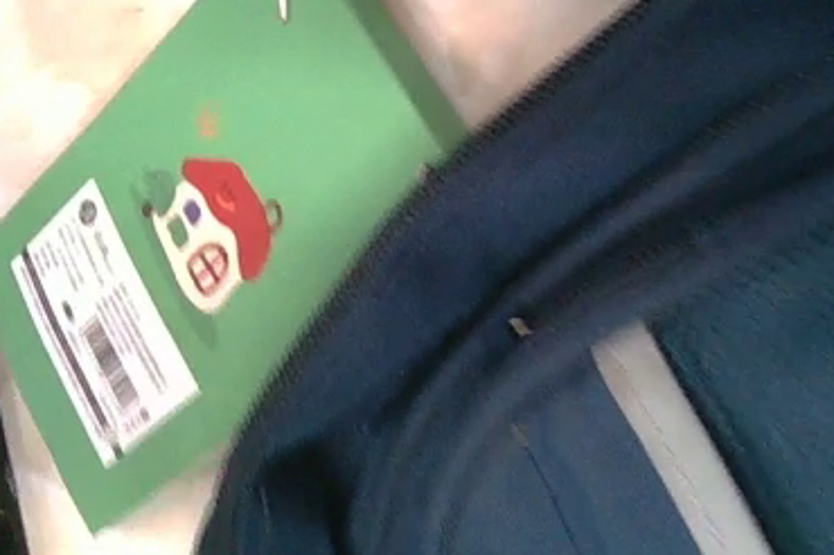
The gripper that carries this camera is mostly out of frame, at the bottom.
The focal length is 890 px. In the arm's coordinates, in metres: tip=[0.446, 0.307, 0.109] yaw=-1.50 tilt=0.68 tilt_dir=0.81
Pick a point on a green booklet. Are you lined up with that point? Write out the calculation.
Green booklet: pixel (222, 228)
Going straight down, the gripper lands at: (604, 454)
Error right in the image ≈ -0.105 m
Error up in the image ≈ 0.036 m
Image right, in the arm's axes = (cos(yaw), sin(yaw)) = (cos(-1.50), sin(-1.50)) = (0.071, -0.997)
Image up, in the arm's axes = (-sin(yaw), cos(yaw)) = (0.997, 0.071)
Move = error right × image right + error up × image up = -0.105 × (0.071, -0.997) + 0.036 × (0.997, 0.071) = (0.028, 0.107) m
New position = tip + move = (0.446, 0.307) + (0.028, 0.107) = (0.474, 0.414) m
Length of the move = √(0.028² + 0.107²) = 0.111 m
Lined up (within 0.02 m)? 0.111 ≥ 0.02, so no
